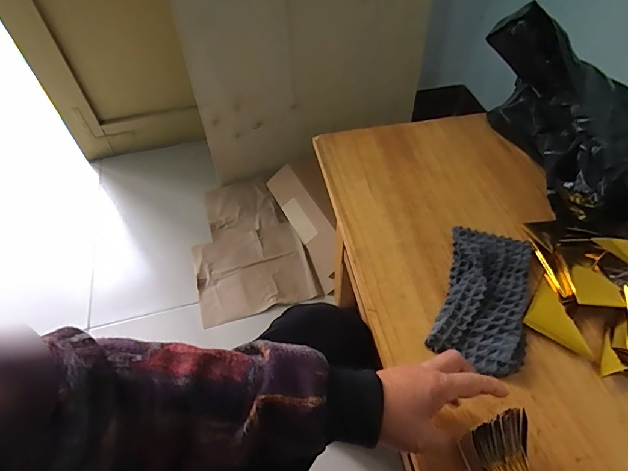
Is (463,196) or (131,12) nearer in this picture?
(463,196)

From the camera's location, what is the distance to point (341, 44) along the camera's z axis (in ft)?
3.431

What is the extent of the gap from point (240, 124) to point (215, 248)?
33.6 centimetres

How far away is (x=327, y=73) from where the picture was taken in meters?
1.083

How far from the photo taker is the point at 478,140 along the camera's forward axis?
0.644 metres

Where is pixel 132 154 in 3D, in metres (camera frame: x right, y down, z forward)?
(-0.529, -0.237, 1.224)

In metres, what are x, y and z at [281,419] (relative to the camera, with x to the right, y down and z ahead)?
(-0.023, 0.135, 0.302)

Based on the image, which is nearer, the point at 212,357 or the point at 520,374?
the point at 212,357

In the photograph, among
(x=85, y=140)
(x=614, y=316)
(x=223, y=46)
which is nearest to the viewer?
(x=614, y=316)

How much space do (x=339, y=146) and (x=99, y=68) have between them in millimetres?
657

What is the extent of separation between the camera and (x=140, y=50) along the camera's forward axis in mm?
927

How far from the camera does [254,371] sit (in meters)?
0.314

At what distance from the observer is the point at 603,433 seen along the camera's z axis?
38.6 cm

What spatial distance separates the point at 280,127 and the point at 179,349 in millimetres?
905

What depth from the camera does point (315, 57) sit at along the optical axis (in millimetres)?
1060

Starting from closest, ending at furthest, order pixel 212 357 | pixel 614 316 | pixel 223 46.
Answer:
pixel 212 357 → pixel 614 316 → pixel 223 46

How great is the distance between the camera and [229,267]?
1.038m

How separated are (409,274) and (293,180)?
0.603m

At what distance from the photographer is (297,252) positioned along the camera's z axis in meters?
1.064

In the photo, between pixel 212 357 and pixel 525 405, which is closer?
pixel 212 357

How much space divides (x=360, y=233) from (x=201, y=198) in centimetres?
72.5

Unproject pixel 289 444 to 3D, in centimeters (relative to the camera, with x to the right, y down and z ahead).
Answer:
(-1.8, 16.1, 31.6)

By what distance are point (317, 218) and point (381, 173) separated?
41.0 centimetres
